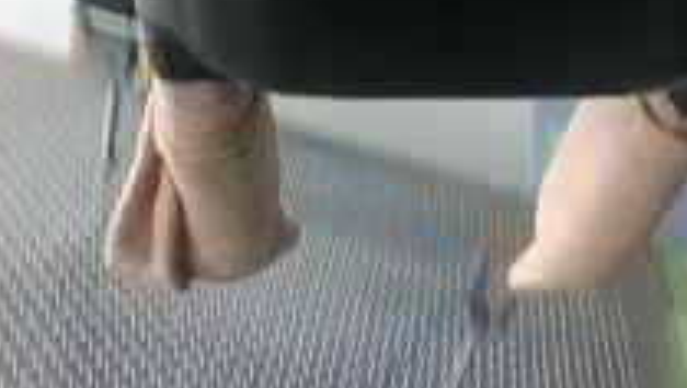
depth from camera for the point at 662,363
Looks like 89.5cm.
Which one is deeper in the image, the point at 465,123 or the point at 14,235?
The point at 465,123 is the farther one.
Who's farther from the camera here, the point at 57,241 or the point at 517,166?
The point at 517,166 is deeper.
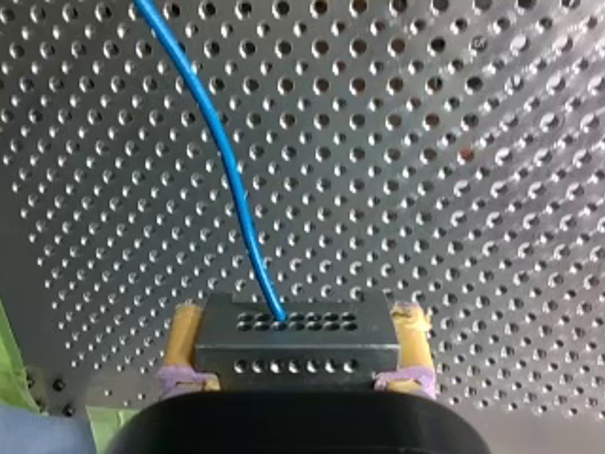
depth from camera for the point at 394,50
Looks like 30.3cm.
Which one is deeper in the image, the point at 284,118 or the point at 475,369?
The point at 475,369 is the farther one.
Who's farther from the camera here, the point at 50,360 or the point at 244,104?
The point at 50,360 is deeper.
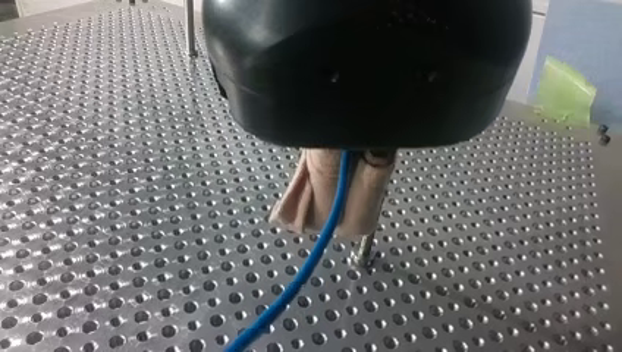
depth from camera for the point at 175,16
Looks like 72.0cm.
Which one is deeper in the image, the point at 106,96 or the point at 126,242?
The point at 106,96 is the farther one.
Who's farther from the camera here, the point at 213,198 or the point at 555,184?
The point at 555,184 is deeper.
